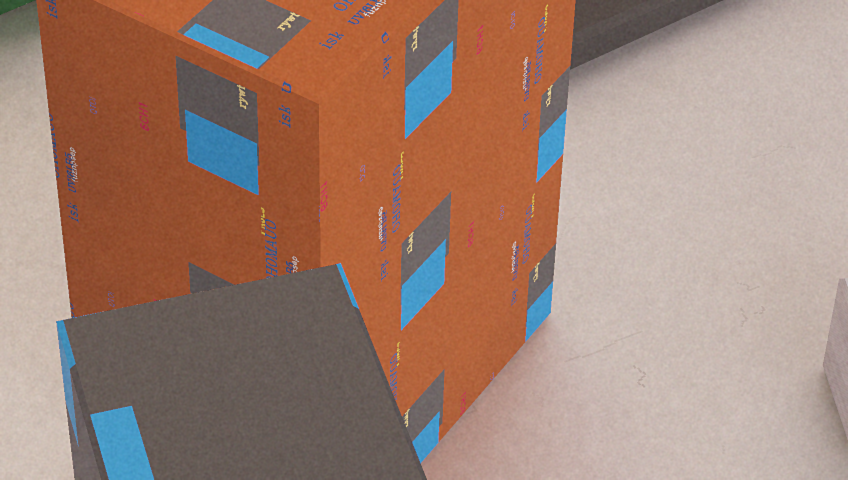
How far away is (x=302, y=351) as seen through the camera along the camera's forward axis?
0.326m

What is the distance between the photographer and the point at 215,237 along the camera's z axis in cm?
50.7

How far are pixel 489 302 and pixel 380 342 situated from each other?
2.01 inches

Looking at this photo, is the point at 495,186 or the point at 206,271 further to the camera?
the point at 495,186

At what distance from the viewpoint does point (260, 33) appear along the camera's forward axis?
476 millimetres

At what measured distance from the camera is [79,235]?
21.02 inches

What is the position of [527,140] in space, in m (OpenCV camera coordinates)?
(0.022, -0.021, 0.558)

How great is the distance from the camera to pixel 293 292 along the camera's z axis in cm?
33.3

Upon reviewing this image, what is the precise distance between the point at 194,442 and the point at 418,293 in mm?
228

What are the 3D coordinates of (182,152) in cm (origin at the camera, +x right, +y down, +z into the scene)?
(-4.6, -1.7, 49.6)

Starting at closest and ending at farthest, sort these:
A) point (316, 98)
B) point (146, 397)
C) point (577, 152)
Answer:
point (146, 397) → point (316, 98) → point (577, 152)

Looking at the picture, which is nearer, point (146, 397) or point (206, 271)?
point (146, 397)

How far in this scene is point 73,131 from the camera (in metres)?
0.513

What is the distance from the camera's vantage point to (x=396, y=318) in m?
0.536

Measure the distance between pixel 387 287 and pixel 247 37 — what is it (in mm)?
73

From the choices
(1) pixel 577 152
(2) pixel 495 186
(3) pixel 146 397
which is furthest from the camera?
(1) pixel 577 152

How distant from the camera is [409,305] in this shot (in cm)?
53.9

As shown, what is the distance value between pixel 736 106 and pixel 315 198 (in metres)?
0.217

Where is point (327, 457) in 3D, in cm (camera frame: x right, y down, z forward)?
(-1.2, 2.6, 31.3)

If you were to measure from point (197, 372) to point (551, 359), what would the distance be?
0.290 metres

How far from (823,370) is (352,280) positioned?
0.147 m

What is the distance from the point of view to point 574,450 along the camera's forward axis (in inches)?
23.12

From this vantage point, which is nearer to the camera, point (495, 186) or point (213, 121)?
point (213, 121)
